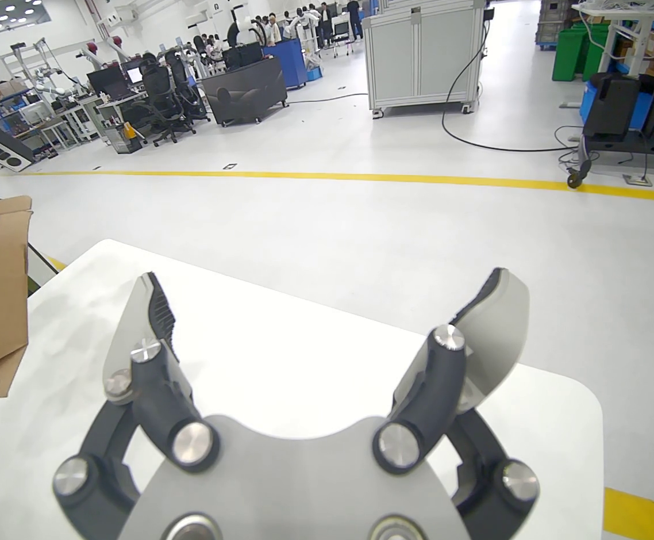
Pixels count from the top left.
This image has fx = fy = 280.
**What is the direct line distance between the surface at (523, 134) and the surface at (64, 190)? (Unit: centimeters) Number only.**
384.6

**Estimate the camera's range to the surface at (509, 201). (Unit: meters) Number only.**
1.445

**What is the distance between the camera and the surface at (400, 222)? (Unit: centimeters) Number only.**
144.3

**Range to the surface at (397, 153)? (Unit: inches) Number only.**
76.0

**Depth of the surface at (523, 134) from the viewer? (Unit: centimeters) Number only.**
191.0

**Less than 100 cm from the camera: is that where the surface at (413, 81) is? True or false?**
false

